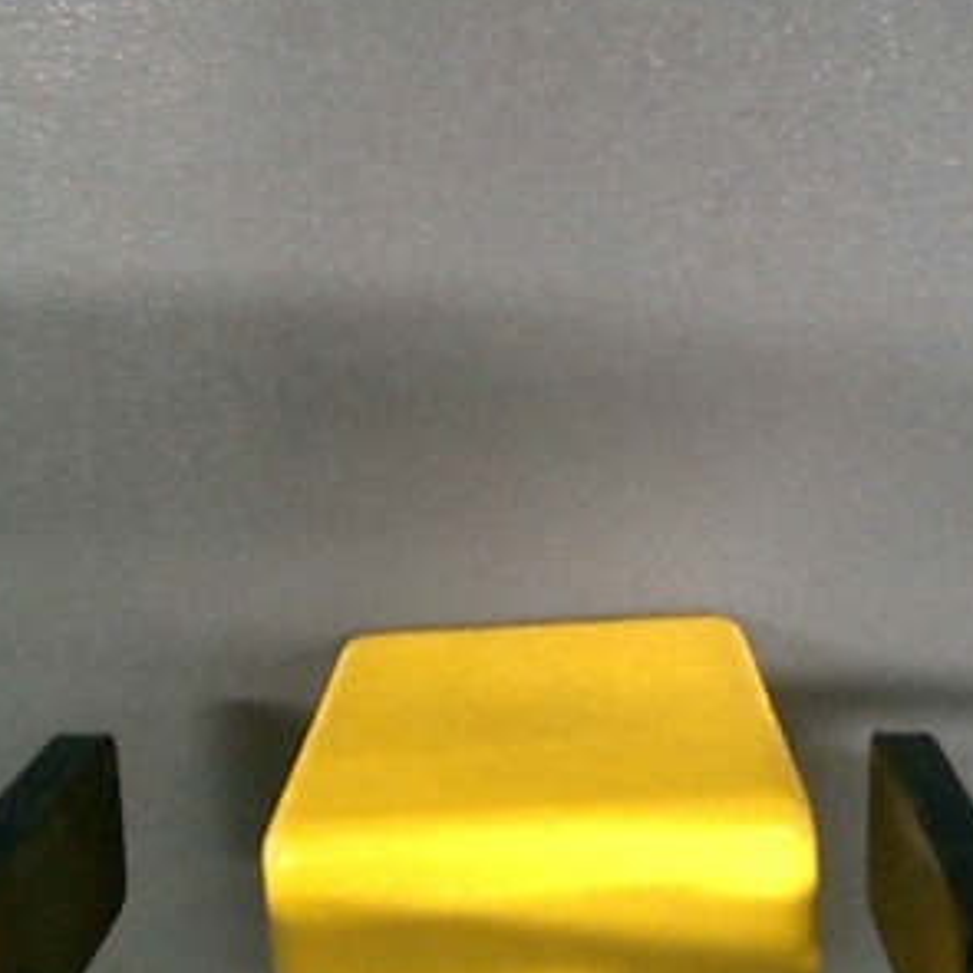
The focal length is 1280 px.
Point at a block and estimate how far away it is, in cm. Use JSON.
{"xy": [539, 842], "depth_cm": 11.3}
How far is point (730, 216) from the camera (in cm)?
15.6
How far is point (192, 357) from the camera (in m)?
0.16
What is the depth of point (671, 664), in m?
0.15
